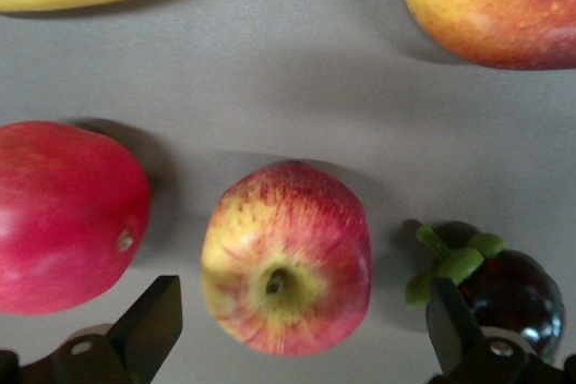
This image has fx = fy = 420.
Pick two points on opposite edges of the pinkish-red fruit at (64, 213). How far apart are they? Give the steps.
Real size ≈ 7.2 cm
Opposite edges: (64, 124), (64, 309)
Size in the image = 309 - 124 = 185 px
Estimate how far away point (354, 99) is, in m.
0.200
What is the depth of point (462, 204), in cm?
21.2
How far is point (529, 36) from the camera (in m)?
0.146
